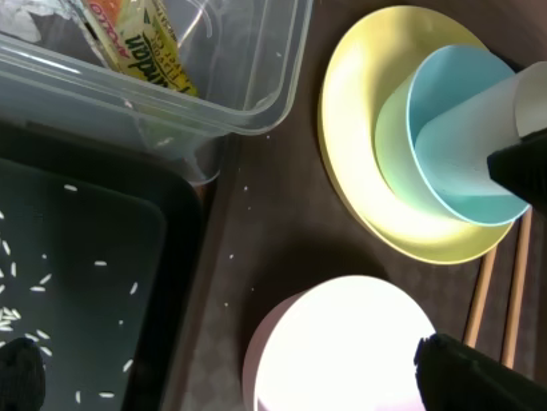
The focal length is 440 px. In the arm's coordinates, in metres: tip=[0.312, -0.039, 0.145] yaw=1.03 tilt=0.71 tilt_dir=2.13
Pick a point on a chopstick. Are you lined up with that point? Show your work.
Chopstick: at (522, 252)
Where the gripper would land, going straight down: (124, 310)
Gap right in the picture ≈ 0.303 m
Gap up in the picture ≈ 0.040 m
Picture right, in the arm's axes = (cos(yaw), sin(yaw)) = (cos(1.03), sin(1.03)) = (0.515, 0.857)
Picture up, in the arm's axes = (-sin(yaw), cos(yaw)) = (-0.857, 0.515)
Move = gap right * picture right + gap up * picture up = 0.303 * (0.515, 0.857) + 0.040 * (-0.857, 0.515) = (0.122, 0.280) m
Target = tip + move = (0.312, -0.039) + (0.122, 0.280) = (0.434, 0.241) m
Distance to move = sqrt(0.122^2 + 0.280^2) = 0.305 m
Lined up (within 0.02 m)? 0.305 >= 0.02, so no
